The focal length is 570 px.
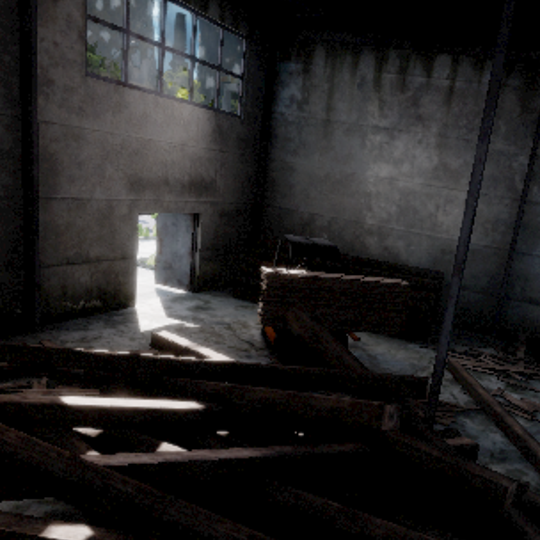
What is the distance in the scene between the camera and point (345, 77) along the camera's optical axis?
16.8 m

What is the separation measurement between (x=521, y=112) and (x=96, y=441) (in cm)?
1324

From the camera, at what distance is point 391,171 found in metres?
16.4

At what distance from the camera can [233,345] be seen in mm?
12288

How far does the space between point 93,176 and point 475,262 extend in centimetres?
969

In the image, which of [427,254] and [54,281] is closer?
[54,281]

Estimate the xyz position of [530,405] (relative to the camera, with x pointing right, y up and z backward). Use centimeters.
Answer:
(510, -264, -1015)

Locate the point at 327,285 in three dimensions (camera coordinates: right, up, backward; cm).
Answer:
(107, -30, -995)

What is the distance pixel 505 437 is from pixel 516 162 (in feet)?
28.3

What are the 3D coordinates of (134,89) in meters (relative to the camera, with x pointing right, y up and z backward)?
(-2.67, 3.69, -13.52)

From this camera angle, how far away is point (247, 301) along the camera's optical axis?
53.7 feet

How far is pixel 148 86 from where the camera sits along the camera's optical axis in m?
55.8

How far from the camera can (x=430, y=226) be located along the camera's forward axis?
15954mm

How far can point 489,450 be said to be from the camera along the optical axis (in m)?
8.21

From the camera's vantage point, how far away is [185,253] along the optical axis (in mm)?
16605

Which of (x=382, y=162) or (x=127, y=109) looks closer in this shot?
(x=127, y=109)

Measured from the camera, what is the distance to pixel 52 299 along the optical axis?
12450 millimetres

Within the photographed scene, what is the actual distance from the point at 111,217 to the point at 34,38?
12.0 feet

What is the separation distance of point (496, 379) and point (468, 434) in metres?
3.41

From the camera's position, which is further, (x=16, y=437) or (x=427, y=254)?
(x=427, y=254)

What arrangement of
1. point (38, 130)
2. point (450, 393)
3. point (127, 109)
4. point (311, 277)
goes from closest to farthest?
point (311, 277) → point (450, 393) → point (38, 130) → point (127, 109)

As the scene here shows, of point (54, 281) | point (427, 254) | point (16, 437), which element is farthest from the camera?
point (427, 254)

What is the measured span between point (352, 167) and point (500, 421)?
9.76 m
